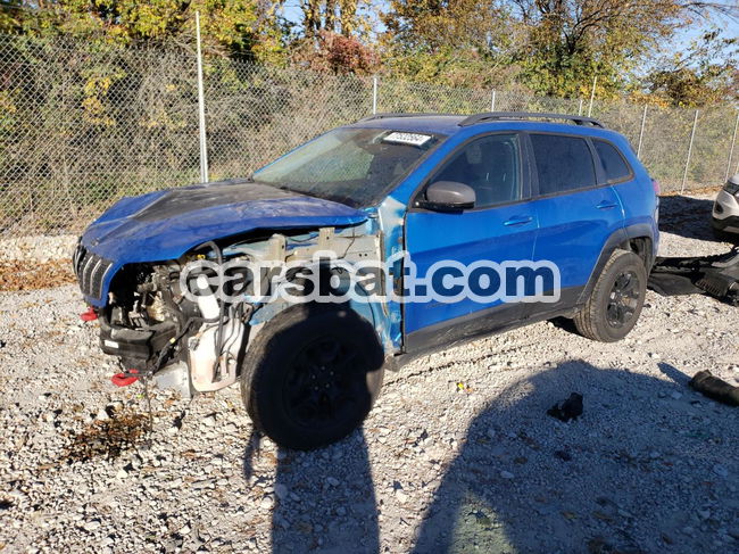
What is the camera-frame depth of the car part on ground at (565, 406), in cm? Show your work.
Edges: (549, 416), (582, 394)
Actual size across the line of sight ≈ 25.3 cm
Size in the image = √((582 − 549)² + (416 − 394)²) = 40 px
Focal length ≈ 570 px
Depth = focal length × actual size / size in the image = 570 × 25.3 / 40 = 360.5 cm
